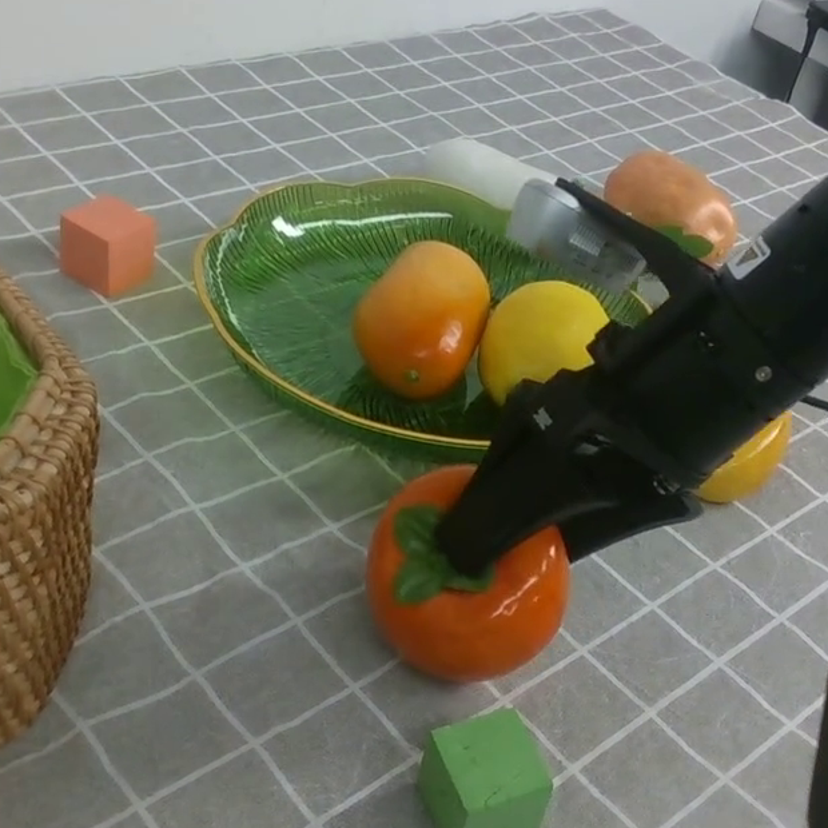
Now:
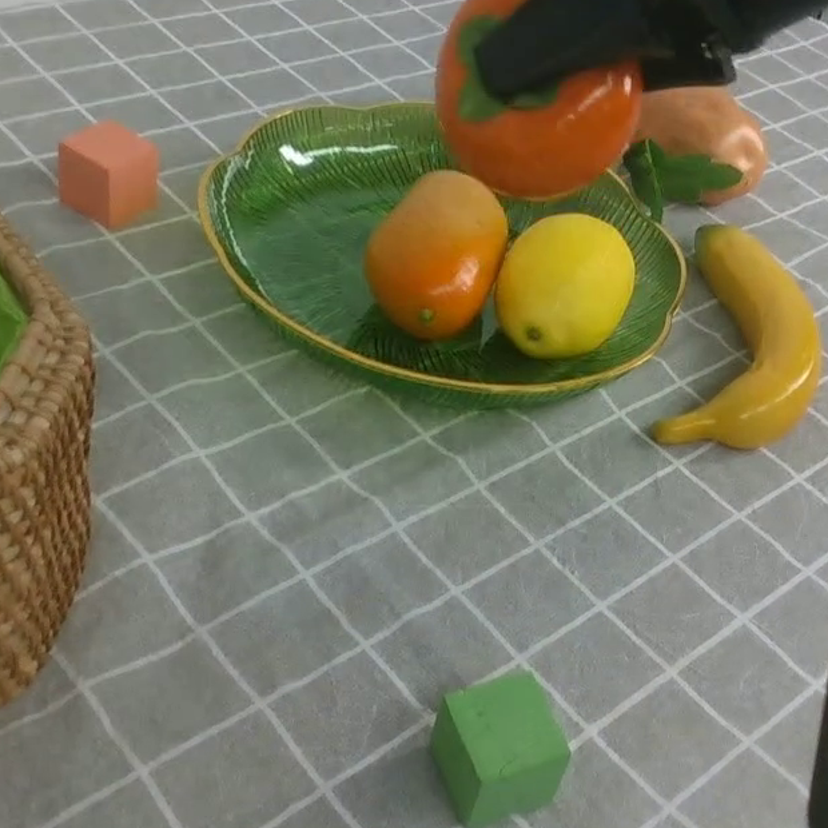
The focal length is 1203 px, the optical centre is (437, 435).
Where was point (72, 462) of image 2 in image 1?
[77, 509]
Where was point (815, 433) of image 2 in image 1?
[787, 488]
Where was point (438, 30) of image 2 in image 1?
[423, 112]
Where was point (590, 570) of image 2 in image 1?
[572, 617]
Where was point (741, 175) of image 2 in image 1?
[712, 246]
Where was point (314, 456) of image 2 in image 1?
[305, 509]
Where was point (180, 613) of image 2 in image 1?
[176, 658]
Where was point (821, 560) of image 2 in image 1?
[794, 607]
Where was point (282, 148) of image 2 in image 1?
[274, 221]
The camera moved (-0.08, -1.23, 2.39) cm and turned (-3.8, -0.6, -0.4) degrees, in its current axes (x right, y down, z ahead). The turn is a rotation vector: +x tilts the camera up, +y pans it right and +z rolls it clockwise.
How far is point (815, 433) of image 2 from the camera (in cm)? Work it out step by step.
In image 1: (787, 488)
Lens distortion: small
Corrected for the turn = (787, 488) rotated by (3.8, 0.6, 0.4) degrees = (800, 411)
Disparity in y = 411 - 433 = -22 px
Pixels from centre = 411 - 435 = -24 px
Depth = (focal length · move down - pixels from centre · move ahead) / disparity = (1203 · (-1.23) - (-24) · 2.39) / (-22) = (-1479.69 - (-57.36)) / (-22) = -1422.33 / (-22) = 64.7 cm
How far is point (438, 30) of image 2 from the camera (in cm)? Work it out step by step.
In image 1: (423, 112)
Lens distortion: small
Corrected for the turn = (423, 112) rotated by (3.8, 0.6, 0.4) degrees = (438, 25)
Disparity in y = 25 - 30 = -5 px, too small to triangulate
Depth by eye ≈ 94.2 cm
